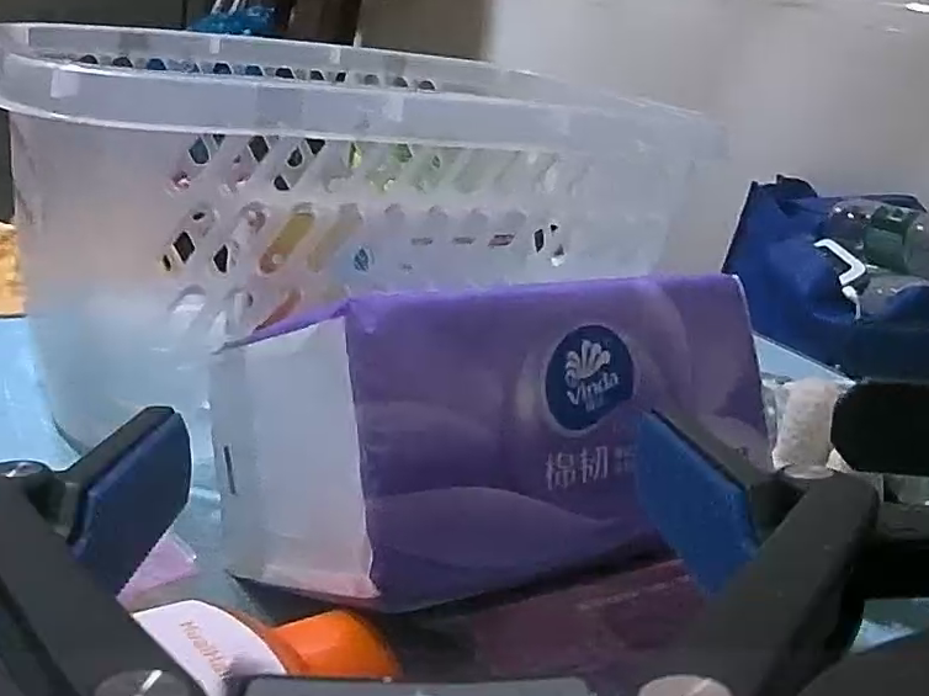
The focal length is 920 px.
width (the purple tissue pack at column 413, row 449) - 6 cm.
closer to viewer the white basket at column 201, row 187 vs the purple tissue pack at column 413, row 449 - The purple tissue pack.
